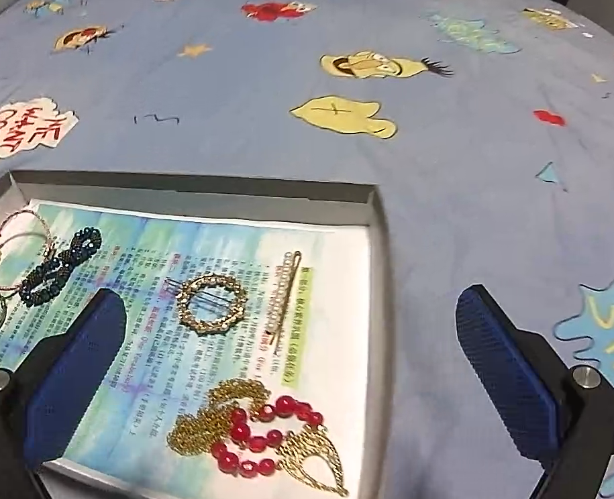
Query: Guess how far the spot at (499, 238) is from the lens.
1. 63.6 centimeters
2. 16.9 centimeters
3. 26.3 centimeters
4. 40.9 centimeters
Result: 3.
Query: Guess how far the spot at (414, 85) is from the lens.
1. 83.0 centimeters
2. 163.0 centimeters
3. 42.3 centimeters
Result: 3.
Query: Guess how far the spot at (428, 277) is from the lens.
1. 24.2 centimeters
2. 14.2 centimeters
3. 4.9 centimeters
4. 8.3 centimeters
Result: 1.
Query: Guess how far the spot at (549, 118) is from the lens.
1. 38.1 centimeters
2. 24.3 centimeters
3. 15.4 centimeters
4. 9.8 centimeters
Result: 1.
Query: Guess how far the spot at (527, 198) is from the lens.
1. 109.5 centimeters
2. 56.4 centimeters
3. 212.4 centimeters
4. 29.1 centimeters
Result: 4.
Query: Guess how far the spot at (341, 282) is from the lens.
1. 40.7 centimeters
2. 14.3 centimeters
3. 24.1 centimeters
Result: 3.
